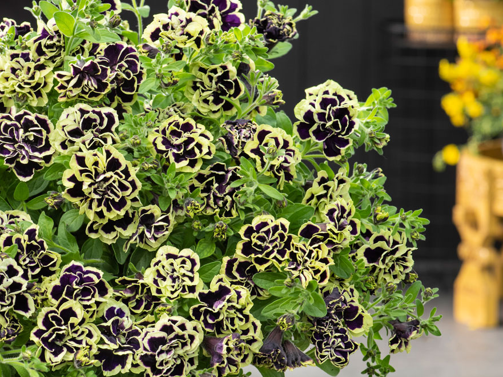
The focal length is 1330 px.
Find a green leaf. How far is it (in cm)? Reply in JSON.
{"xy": [298, 214], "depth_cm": 121.8}
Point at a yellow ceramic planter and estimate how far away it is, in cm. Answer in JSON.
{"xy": [428, 16], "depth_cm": 300.3}
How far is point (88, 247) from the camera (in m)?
1.197
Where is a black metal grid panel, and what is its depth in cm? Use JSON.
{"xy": [421, 145], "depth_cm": 324.7}
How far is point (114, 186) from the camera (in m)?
1.165
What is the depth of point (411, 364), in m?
2.631
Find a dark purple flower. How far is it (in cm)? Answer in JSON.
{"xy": [328, 117], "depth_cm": 120.9}
